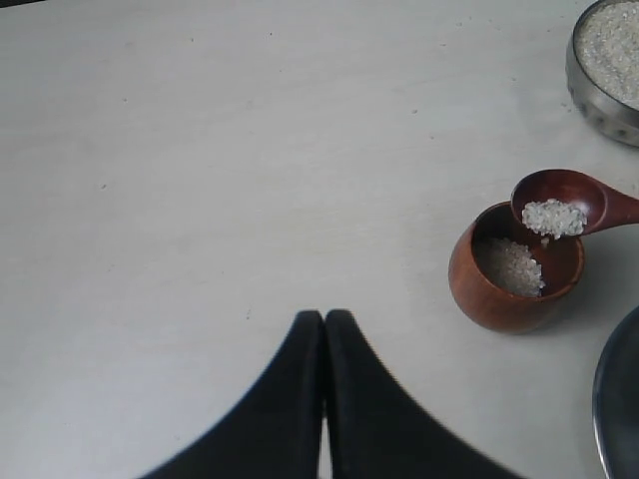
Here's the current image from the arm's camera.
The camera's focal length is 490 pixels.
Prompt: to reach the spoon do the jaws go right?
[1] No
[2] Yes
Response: 2

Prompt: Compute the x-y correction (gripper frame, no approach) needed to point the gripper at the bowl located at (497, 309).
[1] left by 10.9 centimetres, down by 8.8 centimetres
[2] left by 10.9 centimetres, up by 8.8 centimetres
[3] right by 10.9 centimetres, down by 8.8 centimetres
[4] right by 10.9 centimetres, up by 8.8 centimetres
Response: 3

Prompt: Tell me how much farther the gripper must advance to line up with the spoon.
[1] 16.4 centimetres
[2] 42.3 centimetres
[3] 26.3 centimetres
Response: 1

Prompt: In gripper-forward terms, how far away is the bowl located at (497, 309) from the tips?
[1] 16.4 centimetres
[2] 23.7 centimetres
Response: 1

